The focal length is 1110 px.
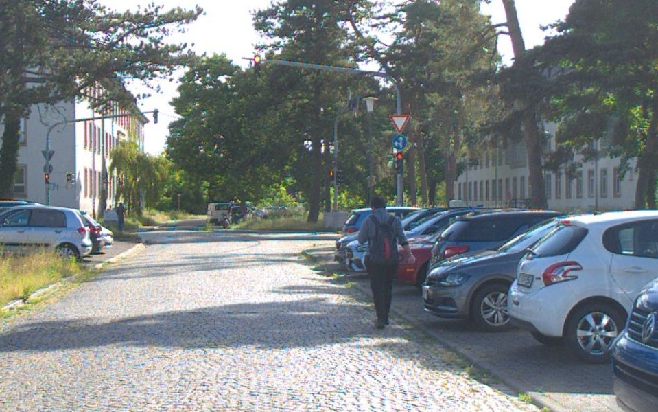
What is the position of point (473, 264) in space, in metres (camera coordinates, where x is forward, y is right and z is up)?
(14.61, 1.88, -0.72)

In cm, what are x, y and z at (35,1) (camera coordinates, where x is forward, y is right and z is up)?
(4650, -1251, 831)

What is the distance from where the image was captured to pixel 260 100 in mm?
70888

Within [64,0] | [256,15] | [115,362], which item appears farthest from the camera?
[256,15]

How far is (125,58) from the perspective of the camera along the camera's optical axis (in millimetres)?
44751

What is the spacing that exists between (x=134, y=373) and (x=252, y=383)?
121 centimetres

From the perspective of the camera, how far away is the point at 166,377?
32.2 feet

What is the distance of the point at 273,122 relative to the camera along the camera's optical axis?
72557 millimetres

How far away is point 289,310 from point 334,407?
805cm

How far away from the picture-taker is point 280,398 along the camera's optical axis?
8.81 m

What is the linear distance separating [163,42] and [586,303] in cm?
3969

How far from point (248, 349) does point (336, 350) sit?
984mm

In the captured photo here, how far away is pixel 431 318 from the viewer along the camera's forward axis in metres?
15.9

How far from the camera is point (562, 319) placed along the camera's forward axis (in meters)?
11.6

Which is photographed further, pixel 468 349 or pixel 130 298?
pixel 130 298

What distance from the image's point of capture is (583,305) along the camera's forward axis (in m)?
11.6

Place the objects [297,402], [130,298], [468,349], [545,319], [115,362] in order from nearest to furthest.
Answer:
[297,402] → [115,362] → [545,319] → [468,349] → [130,298]

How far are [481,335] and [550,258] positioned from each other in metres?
2.37

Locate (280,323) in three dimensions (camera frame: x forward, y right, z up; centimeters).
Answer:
(1466, -65, -149)

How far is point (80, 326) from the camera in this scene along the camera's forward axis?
1439 centimetres

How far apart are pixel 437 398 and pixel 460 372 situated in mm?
2010

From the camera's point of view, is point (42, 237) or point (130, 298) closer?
point (130, 298)
